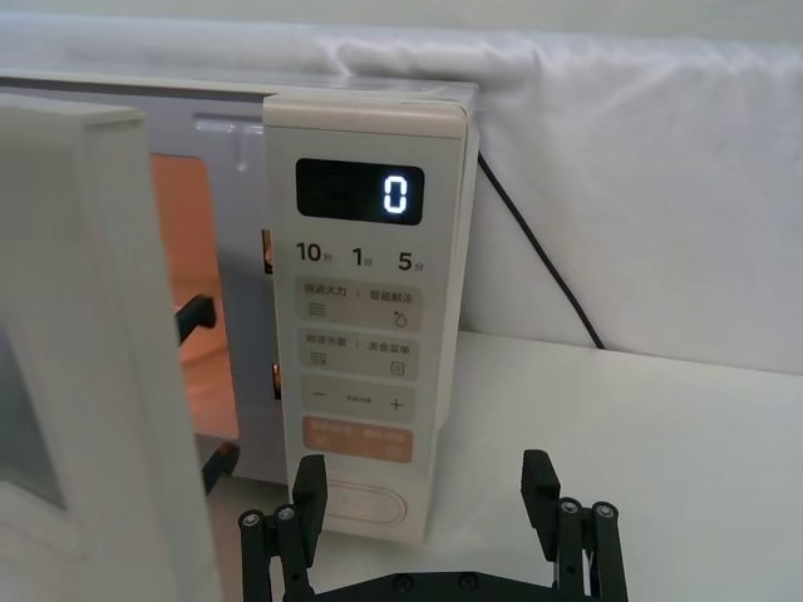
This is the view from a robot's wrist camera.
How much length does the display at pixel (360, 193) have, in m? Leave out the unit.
0.054
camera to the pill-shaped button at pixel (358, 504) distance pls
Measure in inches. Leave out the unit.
11.4
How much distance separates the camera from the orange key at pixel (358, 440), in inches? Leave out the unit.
10.5
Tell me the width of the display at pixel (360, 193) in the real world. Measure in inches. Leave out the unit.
0.9
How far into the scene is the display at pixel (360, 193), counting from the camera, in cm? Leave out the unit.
20.6
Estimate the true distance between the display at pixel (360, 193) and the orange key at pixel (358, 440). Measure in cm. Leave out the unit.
13.4
